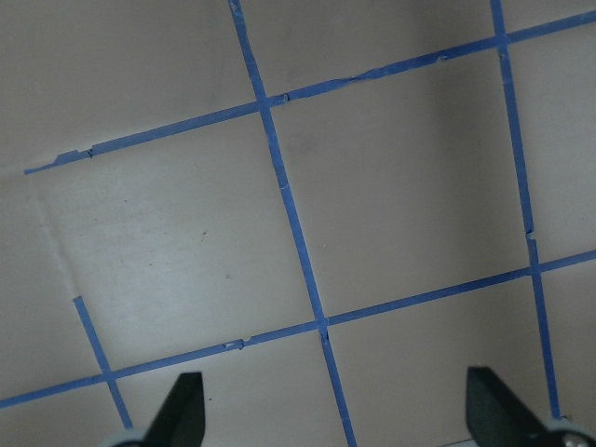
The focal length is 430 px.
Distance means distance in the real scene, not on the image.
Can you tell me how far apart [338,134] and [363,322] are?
0.205 meters

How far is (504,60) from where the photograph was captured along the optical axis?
0.418 m

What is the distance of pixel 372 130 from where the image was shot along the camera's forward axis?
431 mm

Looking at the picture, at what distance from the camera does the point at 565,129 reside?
0.434m

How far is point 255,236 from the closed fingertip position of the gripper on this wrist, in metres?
0.301

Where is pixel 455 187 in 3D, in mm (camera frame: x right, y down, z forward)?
(160, -37, 445)

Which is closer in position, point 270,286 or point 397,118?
point 397,118

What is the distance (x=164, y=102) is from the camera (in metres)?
0.421

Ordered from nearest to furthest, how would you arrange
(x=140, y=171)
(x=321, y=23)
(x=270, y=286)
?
(x=321, y=23) < (x=140, y=171) < (x=270, y=286)

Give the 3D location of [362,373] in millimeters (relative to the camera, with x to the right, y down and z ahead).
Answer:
(71, 170, 490)

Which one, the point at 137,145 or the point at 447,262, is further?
the point at 447,262

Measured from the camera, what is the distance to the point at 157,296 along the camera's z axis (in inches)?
18.31

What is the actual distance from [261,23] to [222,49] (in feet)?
0.145

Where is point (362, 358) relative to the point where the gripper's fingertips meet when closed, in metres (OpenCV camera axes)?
(0.059, 0.095, 0.326)

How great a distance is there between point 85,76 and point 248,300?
27.5 centimetres

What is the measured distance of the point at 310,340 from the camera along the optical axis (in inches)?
18.90

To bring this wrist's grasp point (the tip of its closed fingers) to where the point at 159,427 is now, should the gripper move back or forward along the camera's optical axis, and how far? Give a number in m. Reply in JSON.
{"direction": "back", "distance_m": 0.049}

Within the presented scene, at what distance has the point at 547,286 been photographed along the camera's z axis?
471mm

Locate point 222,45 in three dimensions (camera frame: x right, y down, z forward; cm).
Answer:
(-7.4, -16.9, 41.0)

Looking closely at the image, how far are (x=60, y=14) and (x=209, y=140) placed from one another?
177mm

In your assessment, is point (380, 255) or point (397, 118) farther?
point (380, 255)

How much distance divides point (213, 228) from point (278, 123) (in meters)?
0.127

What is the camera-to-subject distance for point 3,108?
0.419 metres

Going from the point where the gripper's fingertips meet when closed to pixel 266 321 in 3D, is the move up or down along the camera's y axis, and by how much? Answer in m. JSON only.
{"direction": "down", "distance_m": 0.050}

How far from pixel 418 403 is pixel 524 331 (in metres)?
0.145

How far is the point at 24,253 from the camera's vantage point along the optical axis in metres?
0.452

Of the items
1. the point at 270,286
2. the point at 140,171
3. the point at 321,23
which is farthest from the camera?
the point at 270,286
